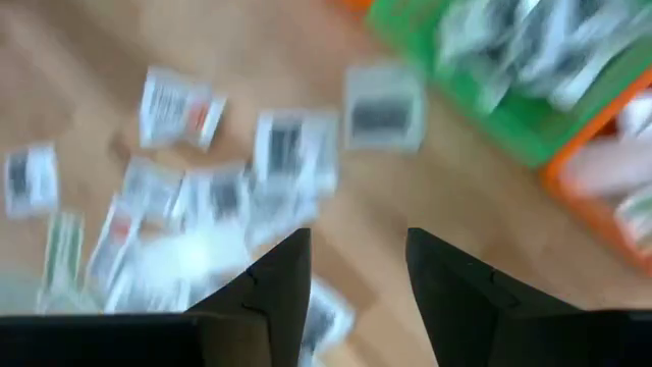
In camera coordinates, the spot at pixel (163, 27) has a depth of 0.25 m.
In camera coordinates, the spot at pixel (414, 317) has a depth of 0.21 m.
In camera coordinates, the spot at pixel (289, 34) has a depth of 0.23 m.
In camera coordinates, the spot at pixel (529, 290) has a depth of 0.07 m.
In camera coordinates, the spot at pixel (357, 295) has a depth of 0.22 m.
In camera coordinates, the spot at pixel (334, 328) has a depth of 0.22 m.
